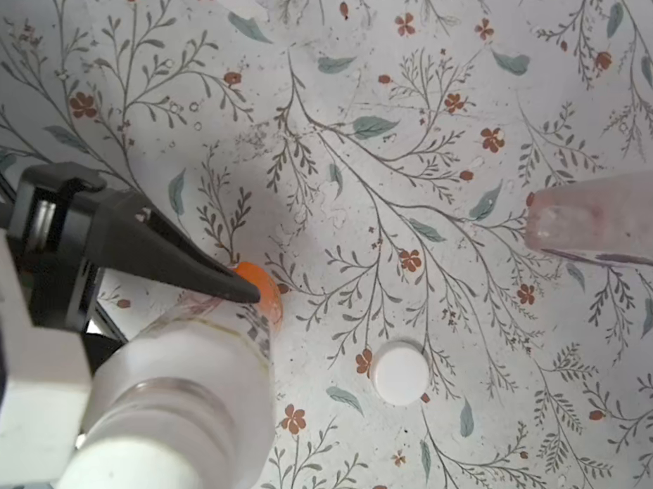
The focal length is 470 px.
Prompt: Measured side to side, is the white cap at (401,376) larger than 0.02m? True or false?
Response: True.

